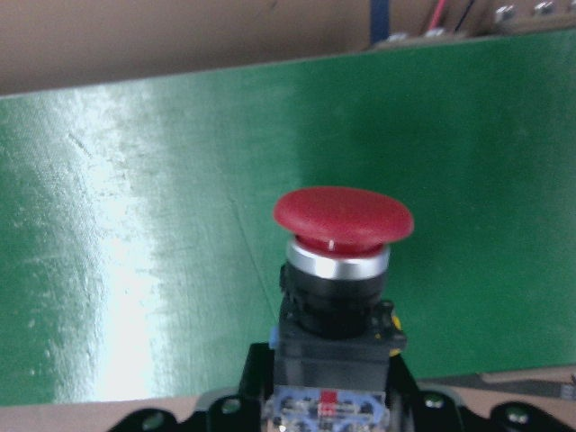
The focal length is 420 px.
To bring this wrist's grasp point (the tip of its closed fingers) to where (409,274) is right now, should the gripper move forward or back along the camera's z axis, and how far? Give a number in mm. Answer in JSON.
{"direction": "forward", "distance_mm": 27}

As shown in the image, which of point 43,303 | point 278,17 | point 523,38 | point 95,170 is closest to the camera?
point 523,38

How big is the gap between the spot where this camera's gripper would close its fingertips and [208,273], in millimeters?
66

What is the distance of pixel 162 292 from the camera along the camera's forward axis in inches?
7.60

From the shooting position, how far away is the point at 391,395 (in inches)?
4.97

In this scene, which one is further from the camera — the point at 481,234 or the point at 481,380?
the point at 481,380

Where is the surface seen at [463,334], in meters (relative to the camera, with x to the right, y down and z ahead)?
(0.081, 0.055, 0.195)

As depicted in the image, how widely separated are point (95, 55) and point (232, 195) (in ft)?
0.402

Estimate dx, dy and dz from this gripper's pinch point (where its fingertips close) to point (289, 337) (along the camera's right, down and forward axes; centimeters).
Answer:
(-1.2, -2.0, -3.0)

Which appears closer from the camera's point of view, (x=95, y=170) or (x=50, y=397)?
(x=95, y=170)

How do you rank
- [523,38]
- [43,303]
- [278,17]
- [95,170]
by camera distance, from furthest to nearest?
1. [278,17]
2. [43,303]
3. [95,170]
4. [523,38]

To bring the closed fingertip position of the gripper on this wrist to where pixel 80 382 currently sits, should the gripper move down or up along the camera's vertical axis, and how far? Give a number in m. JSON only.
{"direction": "down", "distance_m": 0.025}

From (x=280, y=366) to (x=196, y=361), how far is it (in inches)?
3.35

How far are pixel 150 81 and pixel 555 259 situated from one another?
18.7 cm

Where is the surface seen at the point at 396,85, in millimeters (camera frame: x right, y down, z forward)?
(41, -51, 161)

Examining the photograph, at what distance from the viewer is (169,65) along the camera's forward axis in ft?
0.745

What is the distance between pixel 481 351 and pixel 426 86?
0.125 m

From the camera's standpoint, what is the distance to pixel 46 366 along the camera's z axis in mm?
205

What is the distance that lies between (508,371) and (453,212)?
0.280ft

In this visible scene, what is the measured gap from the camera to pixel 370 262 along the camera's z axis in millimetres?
126

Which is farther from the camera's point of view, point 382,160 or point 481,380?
point 481,380

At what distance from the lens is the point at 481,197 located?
0.579ft

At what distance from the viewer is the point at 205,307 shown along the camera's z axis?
0.195 m

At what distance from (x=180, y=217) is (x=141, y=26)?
0.370 feet

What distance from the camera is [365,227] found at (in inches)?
4.86

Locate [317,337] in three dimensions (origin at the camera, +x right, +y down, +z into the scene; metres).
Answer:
(0.009, 0.038, 0.131)

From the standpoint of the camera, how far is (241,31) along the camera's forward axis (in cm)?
22.1
